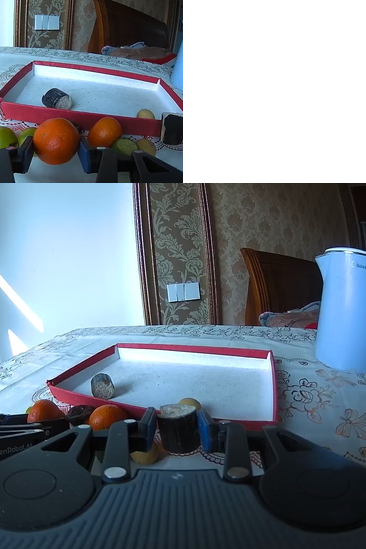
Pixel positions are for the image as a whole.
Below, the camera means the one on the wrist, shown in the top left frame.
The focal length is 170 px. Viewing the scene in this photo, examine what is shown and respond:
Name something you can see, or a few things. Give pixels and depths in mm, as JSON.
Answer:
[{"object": "big orange", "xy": [56, 141], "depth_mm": 124}]

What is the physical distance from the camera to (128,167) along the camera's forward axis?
9.3 cm

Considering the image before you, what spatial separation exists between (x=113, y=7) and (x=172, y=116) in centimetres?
138.3

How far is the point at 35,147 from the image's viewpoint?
0.127 meters

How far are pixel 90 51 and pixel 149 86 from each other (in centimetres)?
98.7

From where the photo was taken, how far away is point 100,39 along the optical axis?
1.263 metres

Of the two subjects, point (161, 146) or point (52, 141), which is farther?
point (161, 146)

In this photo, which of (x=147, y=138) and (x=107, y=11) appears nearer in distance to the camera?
(x=147, y=138)

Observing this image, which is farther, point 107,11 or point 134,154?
point 107,11

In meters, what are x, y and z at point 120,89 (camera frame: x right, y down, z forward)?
(0.066, -0.004, 0.384)

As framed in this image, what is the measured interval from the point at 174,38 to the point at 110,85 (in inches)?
132.49

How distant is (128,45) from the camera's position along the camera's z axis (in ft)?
5.140

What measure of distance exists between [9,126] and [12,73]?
21.1 centimetres

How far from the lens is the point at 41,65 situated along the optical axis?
376mm

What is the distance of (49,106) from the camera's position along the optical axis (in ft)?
0.816

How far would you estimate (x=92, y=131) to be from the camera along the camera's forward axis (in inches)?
7.62

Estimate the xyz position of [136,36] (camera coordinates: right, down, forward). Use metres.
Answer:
(0.485, -0.560, 1.675)

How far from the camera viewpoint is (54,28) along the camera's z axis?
1.003 meters
